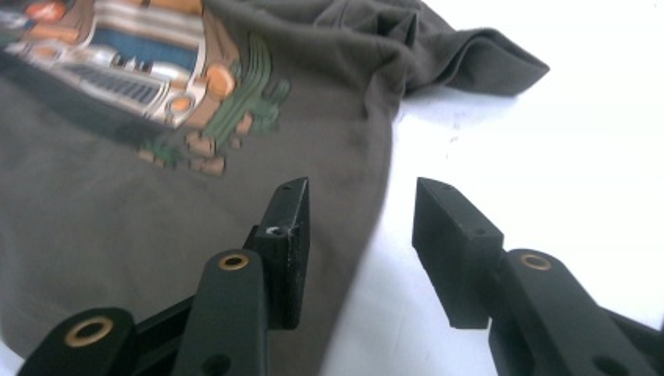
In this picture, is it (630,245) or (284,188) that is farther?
(630,245)

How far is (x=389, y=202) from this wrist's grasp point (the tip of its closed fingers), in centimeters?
3.5

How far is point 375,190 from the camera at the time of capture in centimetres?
14.8

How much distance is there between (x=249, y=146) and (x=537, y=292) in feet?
0.448

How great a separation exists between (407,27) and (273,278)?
0.166m

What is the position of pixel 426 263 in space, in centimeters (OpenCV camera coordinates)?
(2.8, 2.2, 9.9)

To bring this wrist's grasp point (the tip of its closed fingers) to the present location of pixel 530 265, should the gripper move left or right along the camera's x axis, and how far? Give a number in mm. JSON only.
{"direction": "right", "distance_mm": 30}

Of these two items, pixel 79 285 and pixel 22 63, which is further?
pixel 22 63

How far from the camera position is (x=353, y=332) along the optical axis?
0.377ft

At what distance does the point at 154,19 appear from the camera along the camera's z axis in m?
0.218

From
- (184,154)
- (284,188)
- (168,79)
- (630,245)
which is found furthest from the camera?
(168,79)

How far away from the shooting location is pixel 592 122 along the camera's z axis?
16.5 centimetres

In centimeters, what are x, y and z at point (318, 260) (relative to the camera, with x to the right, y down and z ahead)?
(-0.5, 2.8, 13.0)

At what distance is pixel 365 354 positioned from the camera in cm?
11.1

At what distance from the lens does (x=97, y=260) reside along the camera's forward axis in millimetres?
115

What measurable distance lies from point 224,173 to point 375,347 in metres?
0.096

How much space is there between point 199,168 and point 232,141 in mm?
21

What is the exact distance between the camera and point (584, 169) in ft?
0.489

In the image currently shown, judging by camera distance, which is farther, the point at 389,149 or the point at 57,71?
the point at 57,71

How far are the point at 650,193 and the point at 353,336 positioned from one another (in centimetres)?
13.7

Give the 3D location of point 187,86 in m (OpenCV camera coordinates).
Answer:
(-0.081, -0.057, 0.191)

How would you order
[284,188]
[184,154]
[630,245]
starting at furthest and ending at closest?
[184,154] → [630,245] → [284,188]

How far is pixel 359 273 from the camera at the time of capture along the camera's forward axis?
12.7 centimetres

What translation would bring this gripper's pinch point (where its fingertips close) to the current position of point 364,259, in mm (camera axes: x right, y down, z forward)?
(4, 21, 18)

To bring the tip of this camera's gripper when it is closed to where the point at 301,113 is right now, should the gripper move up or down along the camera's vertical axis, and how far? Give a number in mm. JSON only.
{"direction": "up", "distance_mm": 45}

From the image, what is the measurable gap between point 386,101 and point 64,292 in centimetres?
15.4

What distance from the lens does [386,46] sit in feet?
0.587
